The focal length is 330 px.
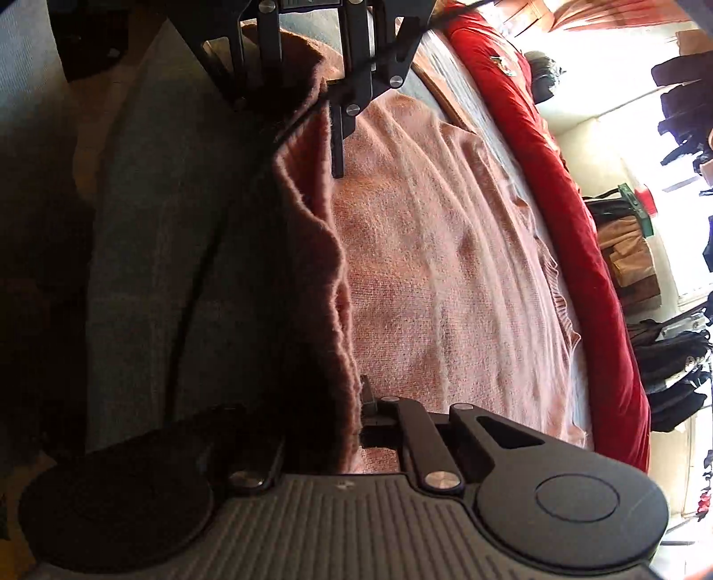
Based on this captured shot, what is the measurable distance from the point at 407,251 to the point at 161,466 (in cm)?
18.4

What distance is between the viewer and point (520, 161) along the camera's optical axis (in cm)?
70.2

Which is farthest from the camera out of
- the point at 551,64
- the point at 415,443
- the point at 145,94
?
the point at 551,64

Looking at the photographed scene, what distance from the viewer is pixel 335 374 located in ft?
0.315

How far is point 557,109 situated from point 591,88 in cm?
35.7

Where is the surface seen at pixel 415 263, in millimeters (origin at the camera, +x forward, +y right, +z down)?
(208, 44, -28)

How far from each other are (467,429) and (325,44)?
1.106 ft

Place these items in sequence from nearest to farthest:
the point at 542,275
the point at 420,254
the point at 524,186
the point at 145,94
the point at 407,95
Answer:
1. the point at 145,94
2. the point at 420,254
3. the point at 407,95
4. the point at 542,275
5. the point at 524,186

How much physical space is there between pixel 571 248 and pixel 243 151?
0.728 meters

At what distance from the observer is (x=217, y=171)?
5.69 inches

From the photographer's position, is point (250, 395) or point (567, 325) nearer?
point (250, 395)

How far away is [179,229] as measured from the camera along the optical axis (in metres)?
0.127

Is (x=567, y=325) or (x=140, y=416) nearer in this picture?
(x=140, y=416)

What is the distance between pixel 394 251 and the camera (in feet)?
0.650

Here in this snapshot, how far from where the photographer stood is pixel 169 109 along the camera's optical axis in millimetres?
133

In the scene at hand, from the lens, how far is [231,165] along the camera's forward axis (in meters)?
0.150

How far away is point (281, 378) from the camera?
0.436 ft

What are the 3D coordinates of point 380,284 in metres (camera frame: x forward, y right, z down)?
(0.183, 0.019, -0.013)

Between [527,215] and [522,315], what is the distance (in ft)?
0.861

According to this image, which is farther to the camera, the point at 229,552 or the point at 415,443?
the point at 415,443

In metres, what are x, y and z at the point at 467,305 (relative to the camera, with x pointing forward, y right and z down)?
(0.239, 0.092, -0.001)

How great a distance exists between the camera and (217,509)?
0.047 meters

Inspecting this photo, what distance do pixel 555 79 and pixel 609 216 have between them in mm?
912
